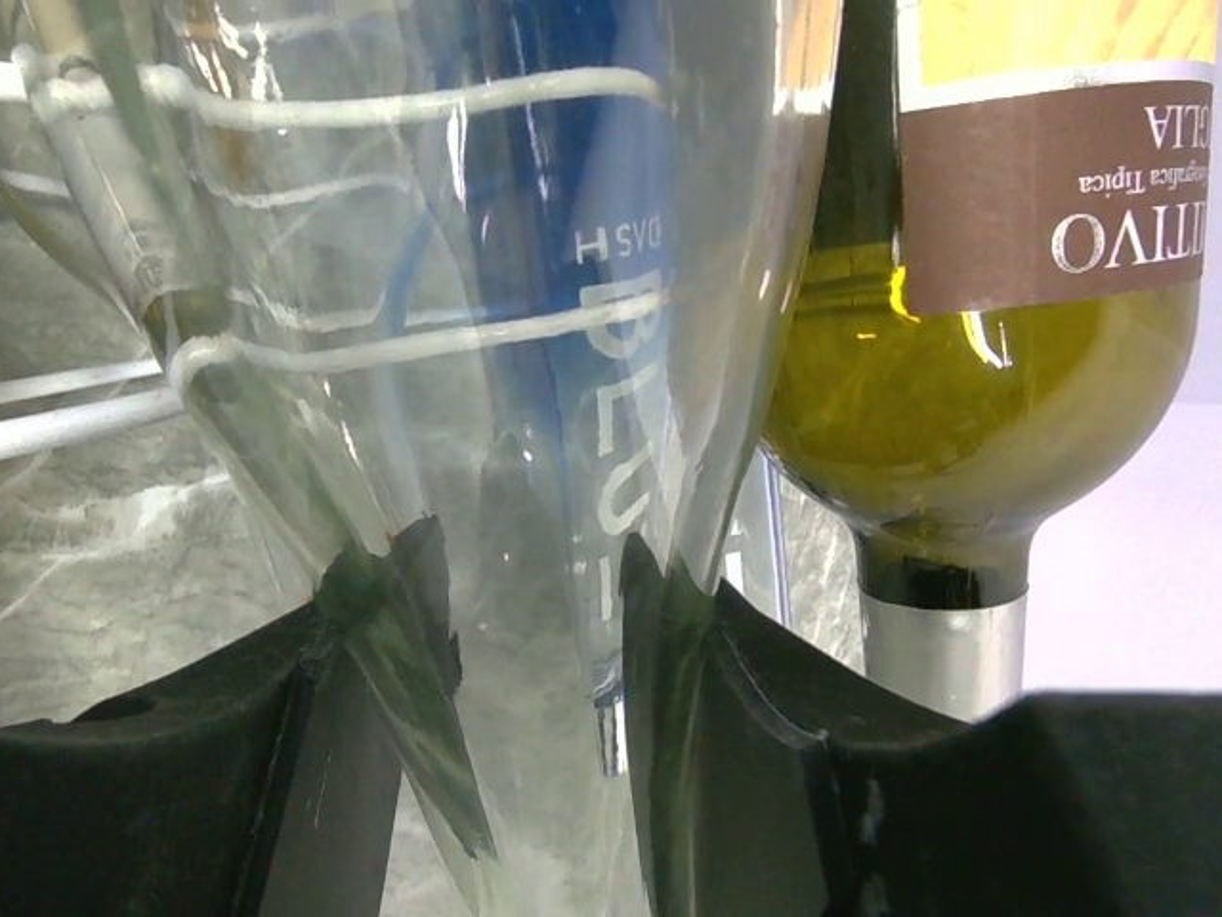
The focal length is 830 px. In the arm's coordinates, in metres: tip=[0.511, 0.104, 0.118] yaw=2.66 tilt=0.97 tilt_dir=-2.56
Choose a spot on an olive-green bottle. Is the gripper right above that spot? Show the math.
Olive-green bottle: pixel (972, 384)
Where the gripper would land: (346, 502)
Offset right in the picture: about 0.036 m
Offset up in the picture: about 0.030 m
Picture right, in the arm's axes = (cos(yaw), sin(yaw)) = (cos(2.66), sin(2.66)) = (-0.886, 0.463)
Picture up, in the arm's axes = (-sin(yaw), cos(yaw)) = (-0.463, -0.886)
Move = offset right * picture right + offset up * picture up = 0.036 * (-0.886, 0.463) + 0.030 * (-0.463, -0.886) = (-0.046, -0.010) m
Goal = tip + move = (0.511, 0.104) + (-0.046, -0.010) = (0.465, 0.094) m
Length of the move = sqrt((-0.046)^2 + (-0.010)^2) = 0.047 m
Lined up (within 0.02 m)? 0.047 >= 0.02, so no
